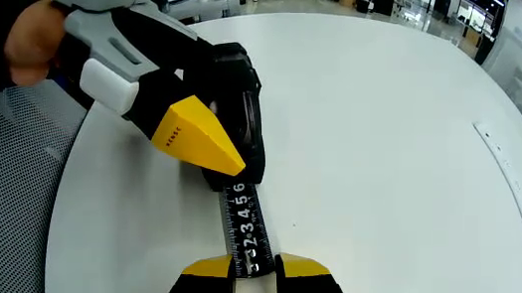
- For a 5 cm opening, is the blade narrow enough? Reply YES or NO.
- YES
